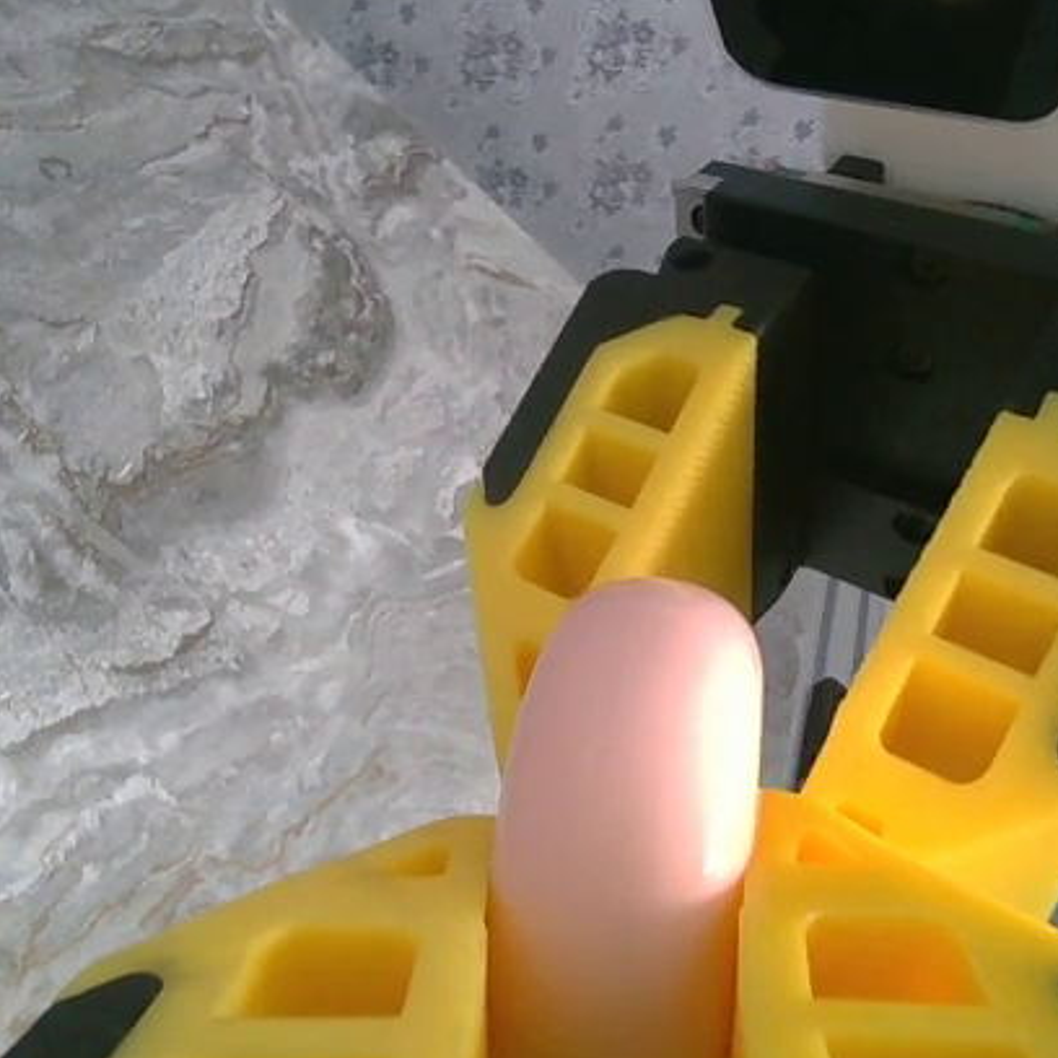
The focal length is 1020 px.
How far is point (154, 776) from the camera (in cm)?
31.7
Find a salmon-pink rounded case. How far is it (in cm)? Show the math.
Position in the image: (628, 828)
Endpoints: (494, 832), (748, 863)
Size in pixels = sqrt((748 - 494)^2 + (863 - 832)^2) = 256 px
Actual size: about 1.9 cm
Depth = focal length * actual size / size in pixels = 1020 * 1.9 / 256 = 7.6 cm
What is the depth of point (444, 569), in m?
0.444
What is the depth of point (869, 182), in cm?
14.5
